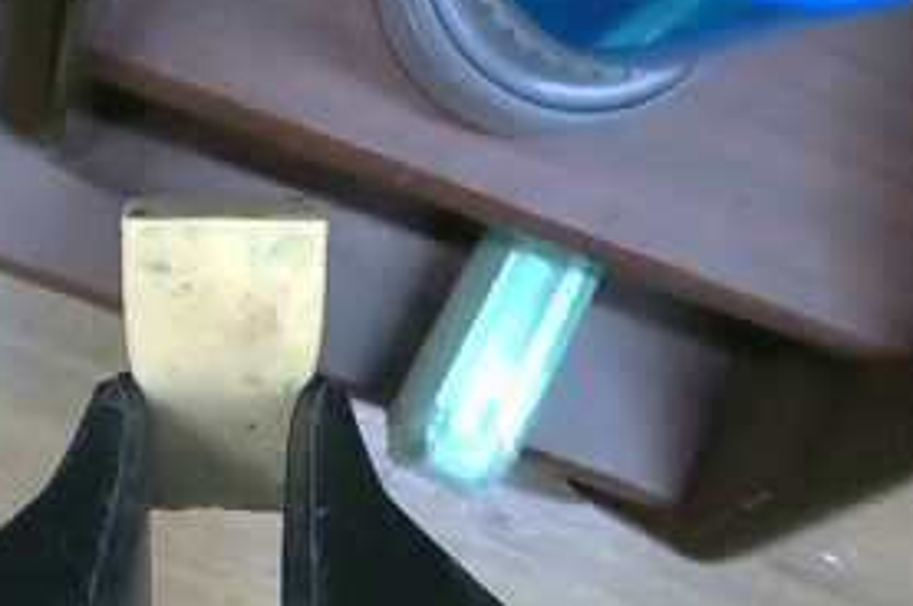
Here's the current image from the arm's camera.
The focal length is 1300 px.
1. Find the distance between the small pale yellowish eraser block at (x=222, y=275) and the camera. In inches, please.
5 in
